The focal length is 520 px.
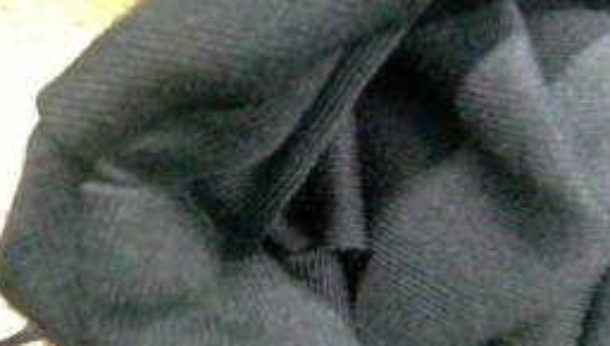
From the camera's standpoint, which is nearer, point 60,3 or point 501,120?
point 501,120

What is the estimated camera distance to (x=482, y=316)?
5.9 centimetres

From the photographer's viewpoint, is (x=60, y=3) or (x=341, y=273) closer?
(x=341, y=273)

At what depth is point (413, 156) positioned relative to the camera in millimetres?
62

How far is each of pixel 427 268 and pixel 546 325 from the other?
1.6 cm

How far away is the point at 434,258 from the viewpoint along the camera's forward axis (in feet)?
0.20

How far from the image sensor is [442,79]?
58 mm

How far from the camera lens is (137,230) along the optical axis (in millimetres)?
59

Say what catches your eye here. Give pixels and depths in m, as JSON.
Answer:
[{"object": "bunched dark grey garment", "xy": [387, 189], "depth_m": 0.063}]

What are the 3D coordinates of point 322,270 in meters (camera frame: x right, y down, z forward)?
(0.002, 0.012, 0.065)

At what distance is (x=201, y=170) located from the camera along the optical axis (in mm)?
60

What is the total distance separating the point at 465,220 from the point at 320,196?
0.059ft

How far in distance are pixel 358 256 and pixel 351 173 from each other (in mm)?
11

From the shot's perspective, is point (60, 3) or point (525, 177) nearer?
point (525, 177)

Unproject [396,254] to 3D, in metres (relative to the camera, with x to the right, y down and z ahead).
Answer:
(0.011, 0.010, 0.062)

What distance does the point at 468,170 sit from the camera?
0.06 meters

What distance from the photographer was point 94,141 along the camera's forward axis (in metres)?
0.06

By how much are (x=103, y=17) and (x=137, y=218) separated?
33.1cm
